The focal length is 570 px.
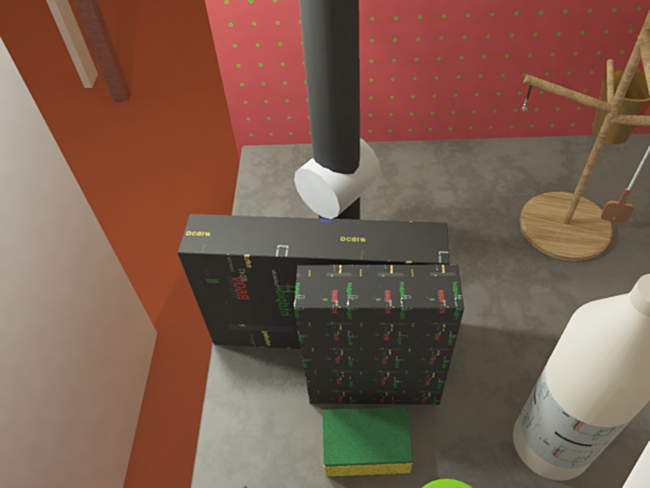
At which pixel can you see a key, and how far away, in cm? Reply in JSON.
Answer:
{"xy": [617, 210], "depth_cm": 60.8}

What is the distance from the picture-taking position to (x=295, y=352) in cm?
76.1

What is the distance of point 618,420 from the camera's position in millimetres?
514

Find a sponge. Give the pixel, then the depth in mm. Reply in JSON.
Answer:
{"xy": [366, 441], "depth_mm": 642}

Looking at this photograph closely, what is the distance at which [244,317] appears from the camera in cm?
71.3

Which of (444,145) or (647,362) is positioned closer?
(647,362)

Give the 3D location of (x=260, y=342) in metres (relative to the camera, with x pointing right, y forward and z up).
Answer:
(-0.085, 0.757, -0.130)

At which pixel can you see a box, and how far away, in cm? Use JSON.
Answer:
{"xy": [377, 332], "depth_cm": 57.6}

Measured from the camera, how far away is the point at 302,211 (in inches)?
36.30

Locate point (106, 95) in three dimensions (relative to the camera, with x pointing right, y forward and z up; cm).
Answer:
(-87.5, 229.7, 59.5)

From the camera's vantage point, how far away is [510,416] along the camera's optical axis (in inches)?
27.27

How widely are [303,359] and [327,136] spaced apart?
0.250 metres

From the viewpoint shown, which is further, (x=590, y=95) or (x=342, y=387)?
(x=590, y=95)

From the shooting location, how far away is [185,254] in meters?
0.622

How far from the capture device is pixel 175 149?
2.070 m

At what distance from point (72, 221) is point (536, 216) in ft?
2.778

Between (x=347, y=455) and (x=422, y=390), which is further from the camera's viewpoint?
(x=422, y=390)

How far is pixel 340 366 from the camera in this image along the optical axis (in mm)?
635

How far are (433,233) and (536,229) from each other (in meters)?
0.311

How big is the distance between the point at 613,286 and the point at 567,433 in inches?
12.81
